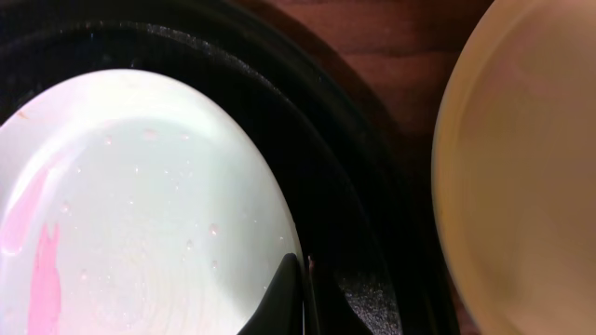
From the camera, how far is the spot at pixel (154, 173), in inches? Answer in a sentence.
Looking through the camera, the spot at pixel (154, 173) is about 5.4 inches away.
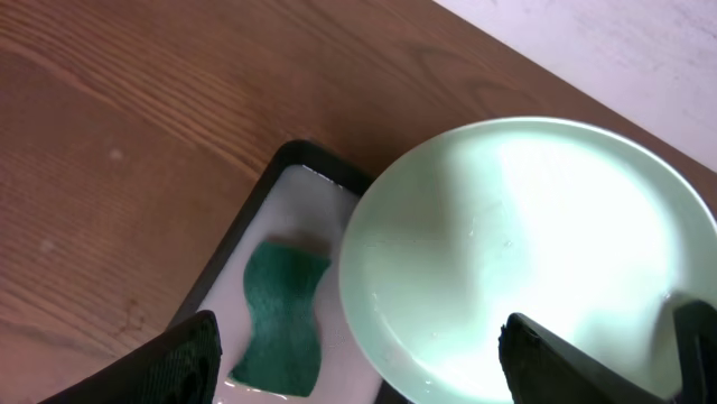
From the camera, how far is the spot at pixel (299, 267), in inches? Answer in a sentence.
Looking through the camera, the spot at pixel (299, 267) is about 12.1 inches away.
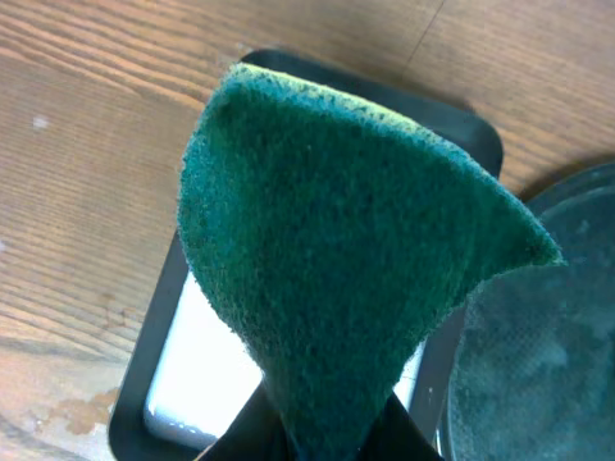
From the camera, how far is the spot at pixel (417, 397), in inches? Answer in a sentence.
Looking through the camera, the spot at pixel (417, 397) is about 10.9 inches away.
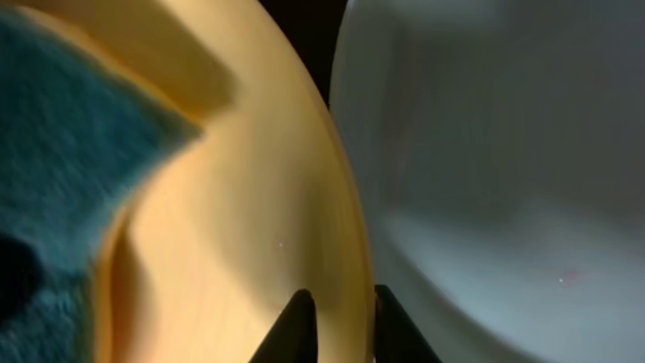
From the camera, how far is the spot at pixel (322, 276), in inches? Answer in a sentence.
Looking through the camera, the spot at pixel (322, 276) is about 4.3 inches away.
